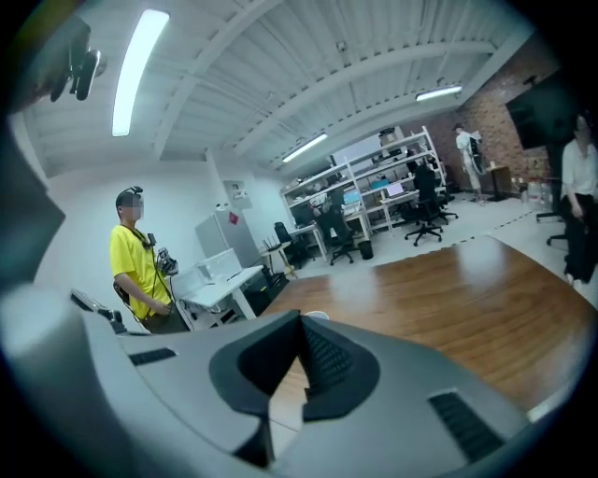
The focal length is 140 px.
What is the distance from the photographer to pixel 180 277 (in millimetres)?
1161

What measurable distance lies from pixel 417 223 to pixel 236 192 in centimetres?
314.5

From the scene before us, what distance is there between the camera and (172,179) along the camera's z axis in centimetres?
160.7

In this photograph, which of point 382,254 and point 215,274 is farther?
point 382,254

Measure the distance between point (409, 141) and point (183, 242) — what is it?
4.704 m

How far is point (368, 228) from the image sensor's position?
10.098 feet

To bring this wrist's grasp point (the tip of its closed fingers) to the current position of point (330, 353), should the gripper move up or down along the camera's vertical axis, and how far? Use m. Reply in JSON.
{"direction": "down", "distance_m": 0.032}

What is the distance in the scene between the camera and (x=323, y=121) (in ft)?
8.849

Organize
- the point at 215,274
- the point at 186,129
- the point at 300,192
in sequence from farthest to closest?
the point at 300,192 → the point at 186,129 → the point at 215,274

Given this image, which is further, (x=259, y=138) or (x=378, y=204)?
(x=378, y=204)

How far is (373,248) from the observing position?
2.420 m

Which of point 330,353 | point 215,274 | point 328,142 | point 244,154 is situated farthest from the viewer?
point 328,142

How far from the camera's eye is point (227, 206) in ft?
6.305

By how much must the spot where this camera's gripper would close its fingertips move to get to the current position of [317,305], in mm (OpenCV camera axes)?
(77, 206, 383)

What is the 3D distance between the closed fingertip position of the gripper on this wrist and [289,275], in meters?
2.653

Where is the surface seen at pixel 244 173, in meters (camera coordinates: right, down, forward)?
(-1.115, -1.301, 2.666)

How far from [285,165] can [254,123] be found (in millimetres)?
2004

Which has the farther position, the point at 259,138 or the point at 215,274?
the point at 259,138

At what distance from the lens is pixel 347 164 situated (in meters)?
2.920

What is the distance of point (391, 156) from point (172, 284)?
4664 mm

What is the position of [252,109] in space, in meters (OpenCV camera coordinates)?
(-0.725, -2.011, 1.735)

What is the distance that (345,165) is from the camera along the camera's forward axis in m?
3.052

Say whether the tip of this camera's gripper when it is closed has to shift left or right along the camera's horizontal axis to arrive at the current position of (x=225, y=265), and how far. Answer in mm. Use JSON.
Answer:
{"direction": "left", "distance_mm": 676}

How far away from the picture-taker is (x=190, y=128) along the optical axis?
149.6cm

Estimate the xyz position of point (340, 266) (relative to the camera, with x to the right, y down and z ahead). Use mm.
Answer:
(722, 522, 2332)

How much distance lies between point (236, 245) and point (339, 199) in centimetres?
219.8

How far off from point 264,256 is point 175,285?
1426 millimetres
